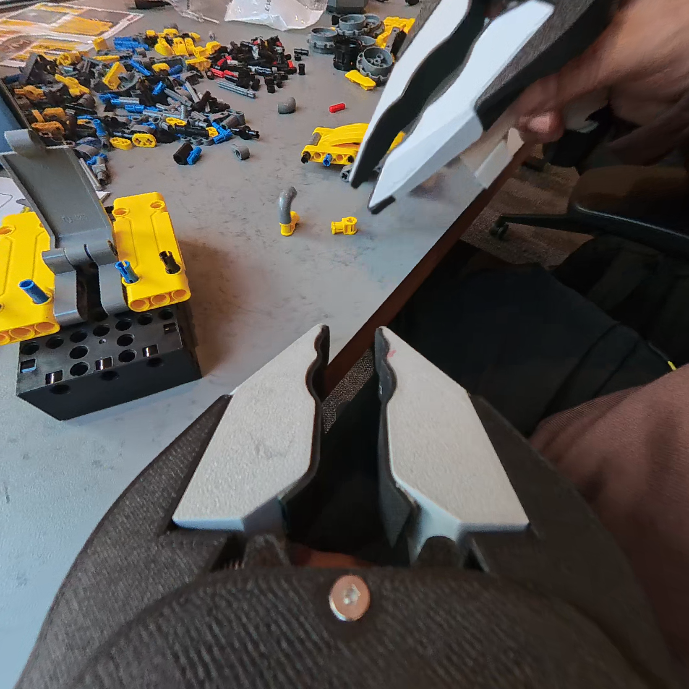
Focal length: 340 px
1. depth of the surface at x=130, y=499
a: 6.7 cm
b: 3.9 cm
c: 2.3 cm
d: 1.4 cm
a
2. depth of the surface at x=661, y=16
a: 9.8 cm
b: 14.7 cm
b
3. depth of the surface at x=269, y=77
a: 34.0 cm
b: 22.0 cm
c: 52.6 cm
a
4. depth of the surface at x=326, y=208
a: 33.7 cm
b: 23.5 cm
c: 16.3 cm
b
